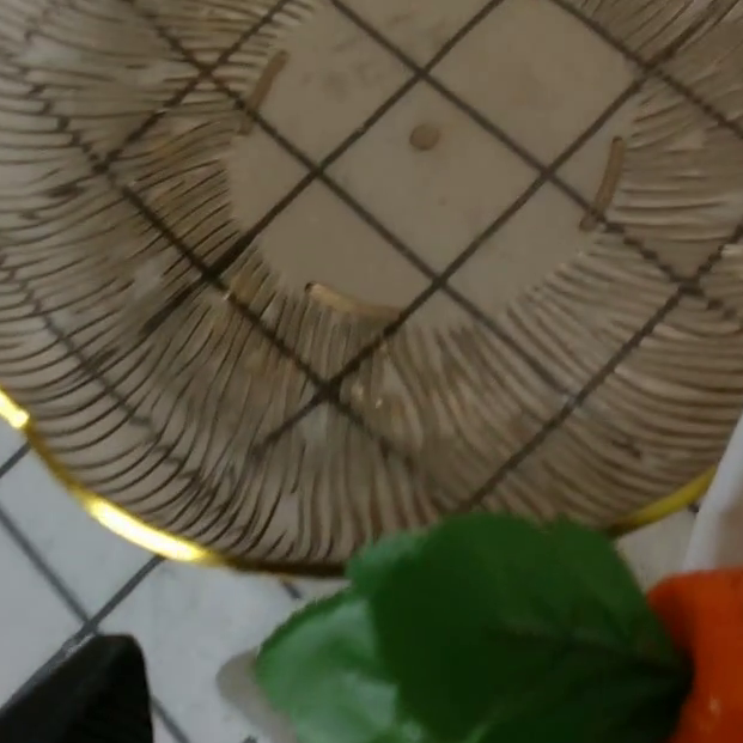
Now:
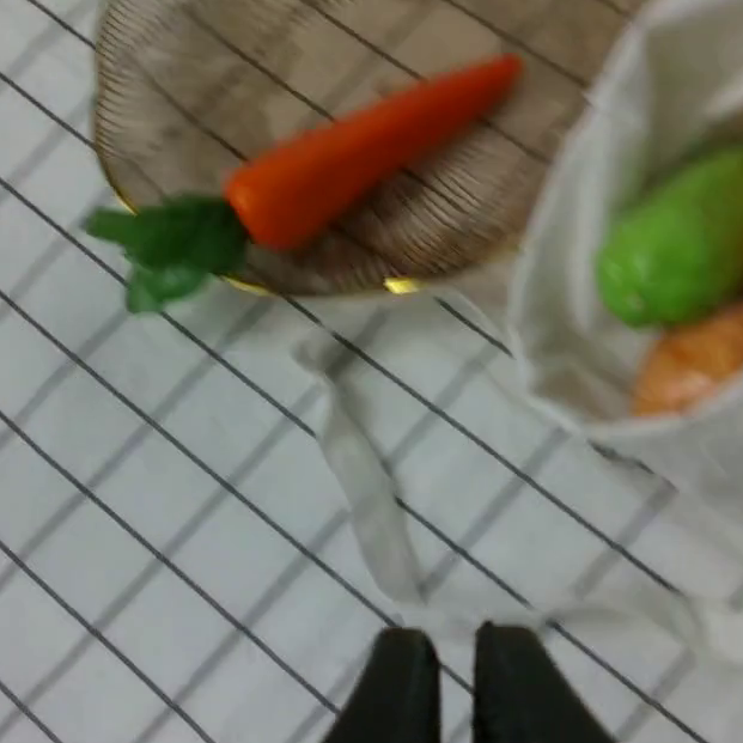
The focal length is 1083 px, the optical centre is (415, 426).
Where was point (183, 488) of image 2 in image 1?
out of view
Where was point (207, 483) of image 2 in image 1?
out of view
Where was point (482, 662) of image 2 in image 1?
on the gripper
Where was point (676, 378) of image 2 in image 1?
out of view
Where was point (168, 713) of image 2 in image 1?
out of view
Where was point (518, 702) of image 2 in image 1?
on the gripper
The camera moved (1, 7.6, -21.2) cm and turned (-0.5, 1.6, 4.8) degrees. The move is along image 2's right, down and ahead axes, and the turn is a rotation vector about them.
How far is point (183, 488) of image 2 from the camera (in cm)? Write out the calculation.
Same point in image 1: out of view, so can't triangulate
Depth: about 46.0 cm
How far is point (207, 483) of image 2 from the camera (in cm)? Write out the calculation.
Same point in image 1: out of view, so can't triangulate
Depth: about 46.0 cm
